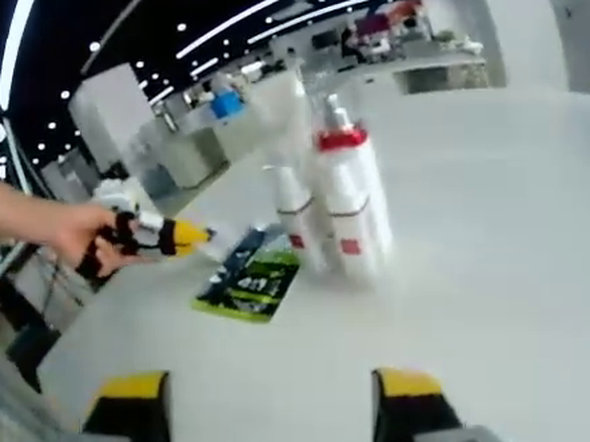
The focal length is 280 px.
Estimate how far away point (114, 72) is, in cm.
329.3
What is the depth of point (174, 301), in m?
0.352
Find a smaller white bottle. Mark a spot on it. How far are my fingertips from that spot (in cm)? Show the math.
Where the fingertips would meet: pixel (295, 363), depth ≈ 12.8 cm
Smaller white bottle: pixel (301, 215), depth ≈ 22.6 cm
Forward = object depth - fingertip depth = 22.6 - 12.8 = 9.8 cm
Right of the fingertips ≈ 1.2 cm
Down from the fingertips ≈ -8.3 cm
Distance = √(forward² + right² + down²) = √(9.8² + 1.2² + (-8.3)²) = 12.9 cm
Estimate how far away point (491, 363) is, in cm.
13.5
